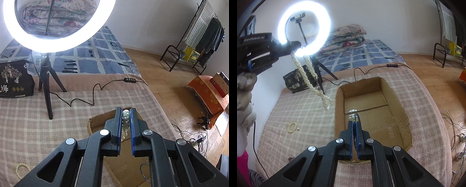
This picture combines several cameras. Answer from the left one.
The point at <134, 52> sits 168 centimetres from the camera.
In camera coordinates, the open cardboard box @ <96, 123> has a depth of 34 centimetres.
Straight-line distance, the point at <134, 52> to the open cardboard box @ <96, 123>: 158 centimetres.
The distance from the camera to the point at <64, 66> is 53 centimetres.
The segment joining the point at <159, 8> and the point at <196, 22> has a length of 65 centimetres.
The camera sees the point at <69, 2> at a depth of 60 centimetres.
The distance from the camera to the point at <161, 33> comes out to 161 centimetres.
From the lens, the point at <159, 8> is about 123 centimetres away.
